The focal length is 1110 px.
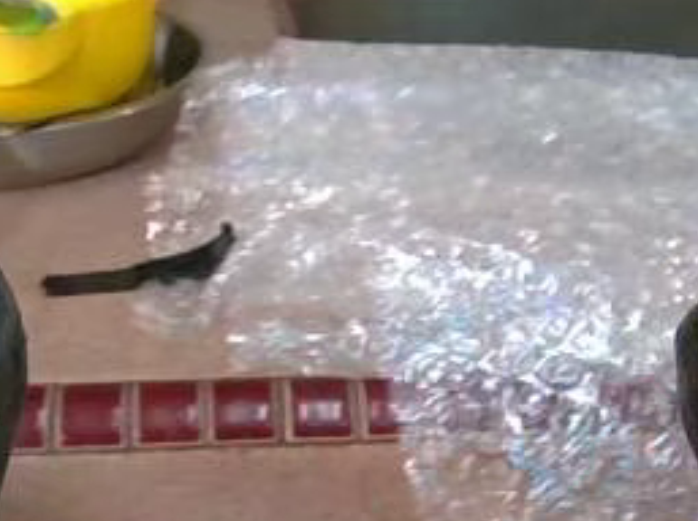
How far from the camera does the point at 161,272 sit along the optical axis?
325 millimetres

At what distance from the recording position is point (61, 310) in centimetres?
31.2

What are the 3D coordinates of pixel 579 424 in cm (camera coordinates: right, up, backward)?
(5.8, -4.2, -28.0)

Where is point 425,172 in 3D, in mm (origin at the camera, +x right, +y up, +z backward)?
(22, 26, -331)

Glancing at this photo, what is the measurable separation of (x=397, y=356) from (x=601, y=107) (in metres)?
0.135

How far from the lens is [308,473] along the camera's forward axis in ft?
0.920

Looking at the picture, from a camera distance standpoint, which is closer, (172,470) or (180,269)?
(172,470)

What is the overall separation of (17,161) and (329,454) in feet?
0.535

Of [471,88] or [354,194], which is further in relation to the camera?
[471,88]

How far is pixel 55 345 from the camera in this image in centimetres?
29.8

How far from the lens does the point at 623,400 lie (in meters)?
0.280

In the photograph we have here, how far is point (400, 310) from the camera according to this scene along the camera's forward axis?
283 mm

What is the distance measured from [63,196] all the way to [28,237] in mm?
29

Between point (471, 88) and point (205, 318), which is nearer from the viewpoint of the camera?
point (205, 318)

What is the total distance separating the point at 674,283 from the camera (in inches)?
11.64

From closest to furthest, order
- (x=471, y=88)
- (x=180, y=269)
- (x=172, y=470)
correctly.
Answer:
1. (x=172, y=470)
2. (x=180, y=269)
3. (x=471, y=88)

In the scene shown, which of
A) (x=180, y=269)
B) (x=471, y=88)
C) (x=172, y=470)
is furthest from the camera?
(x=471, y=88)

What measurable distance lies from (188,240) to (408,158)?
7.2 centimetres

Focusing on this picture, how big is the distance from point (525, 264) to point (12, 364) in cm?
21.4

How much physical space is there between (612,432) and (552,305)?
3.6 centimetres

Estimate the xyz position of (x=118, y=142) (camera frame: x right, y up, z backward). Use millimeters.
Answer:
(-81, 41, -381)

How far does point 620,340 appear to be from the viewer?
28.4 cm

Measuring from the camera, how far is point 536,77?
376 mm
